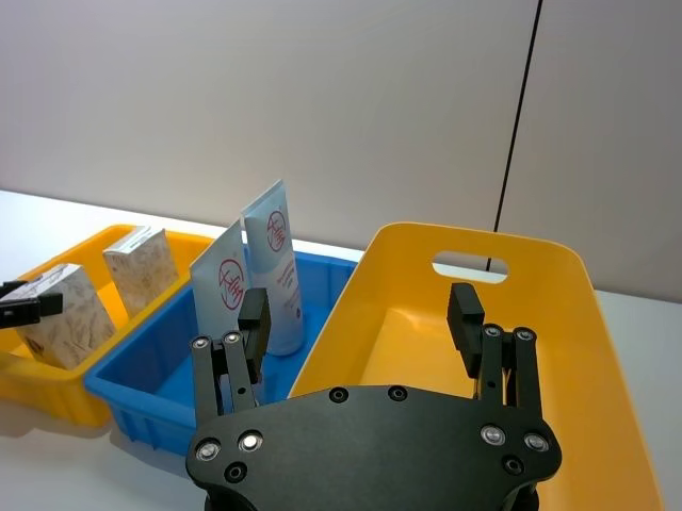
farther object (point (248, 467) | point (596, 319))	Point (596, 319).
point-to-point distance point (303, 495)–point (36, 104)	805 mm.
camera range to point (95, 383)	321 mm.
farther of point (36, 104) and point (303, 495)	Point (36, 104).
estimated depth of point (214, 203)	672 mm.
